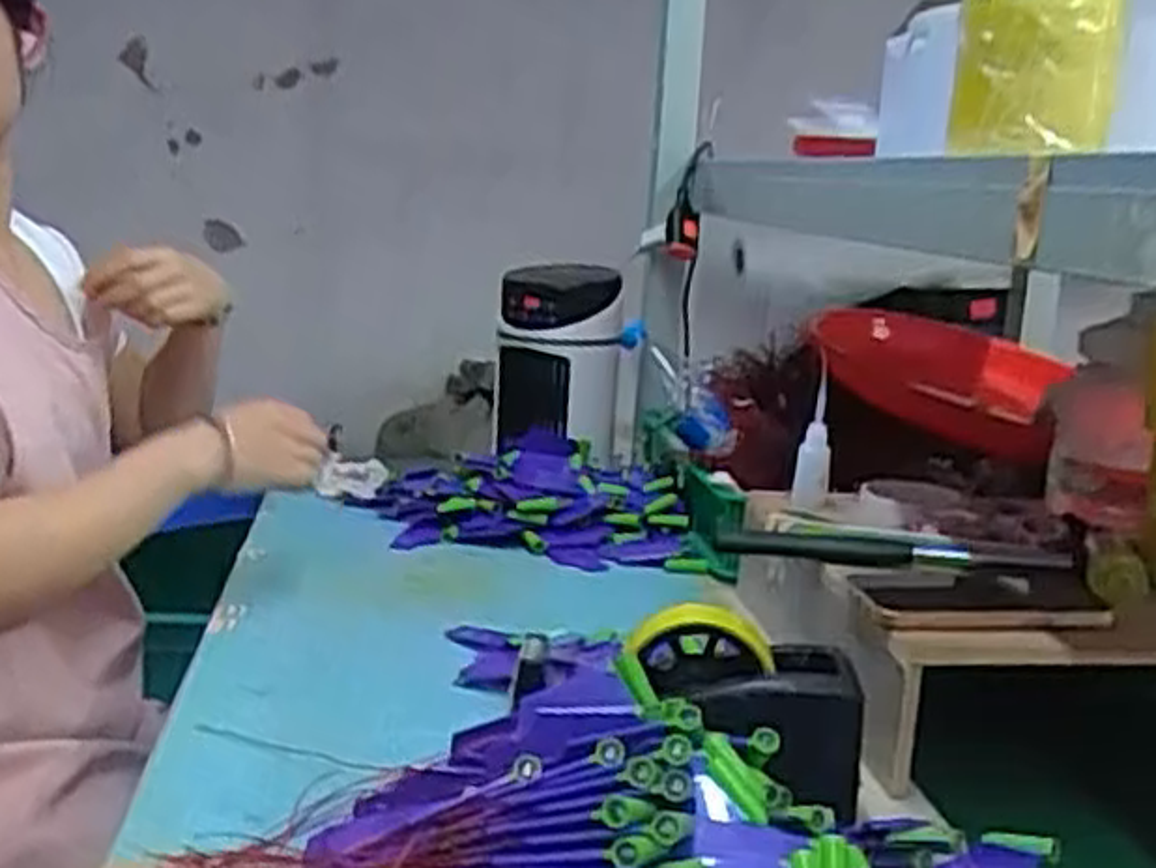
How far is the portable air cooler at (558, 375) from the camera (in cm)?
133.2
